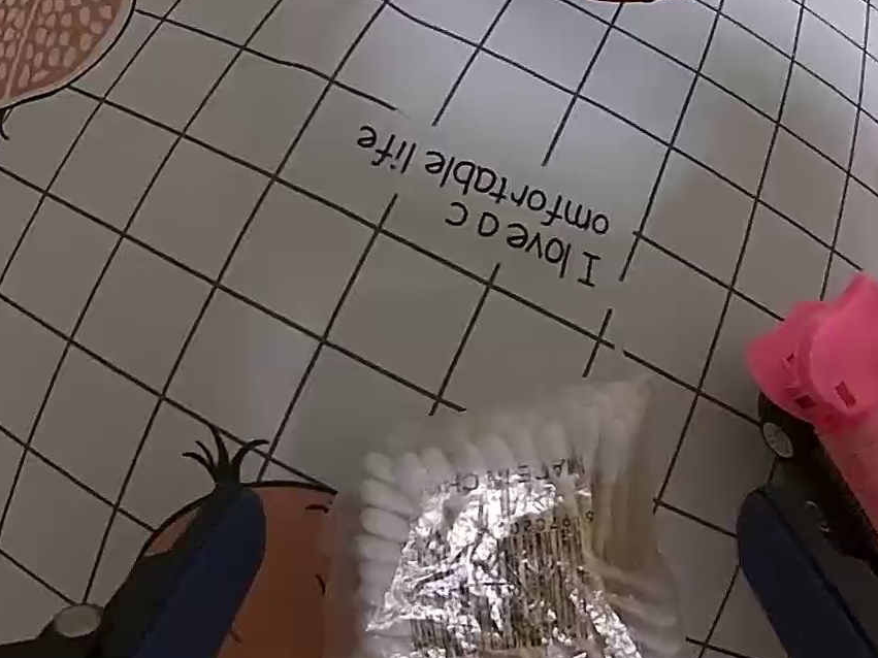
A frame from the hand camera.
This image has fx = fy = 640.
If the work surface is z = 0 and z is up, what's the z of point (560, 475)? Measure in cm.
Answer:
3.2 cm
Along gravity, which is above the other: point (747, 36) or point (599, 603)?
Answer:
Point (599, 603)
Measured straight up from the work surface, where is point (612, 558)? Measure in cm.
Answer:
2.7 cm
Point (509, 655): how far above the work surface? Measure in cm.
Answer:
2.7 cm
